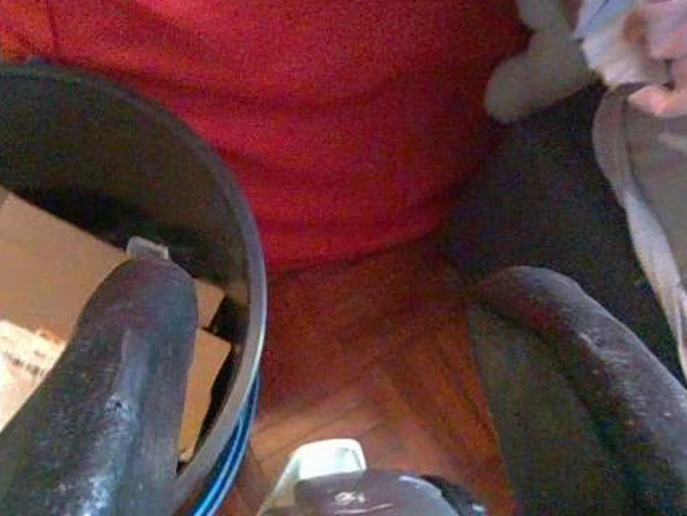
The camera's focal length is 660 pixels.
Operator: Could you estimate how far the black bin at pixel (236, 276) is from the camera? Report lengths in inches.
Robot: 14.4 inches
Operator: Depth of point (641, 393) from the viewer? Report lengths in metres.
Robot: 0.069 metres
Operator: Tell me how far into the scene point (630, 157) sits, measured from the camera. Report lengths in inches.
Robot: 16.9 inches
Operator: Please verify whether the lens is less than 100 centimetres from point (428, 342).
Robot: yes
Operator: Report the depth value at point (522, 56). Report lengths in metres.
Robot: 0.521 metres
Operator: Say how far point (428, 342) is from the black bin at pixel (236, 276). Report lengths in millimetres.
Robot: 328 millimetres
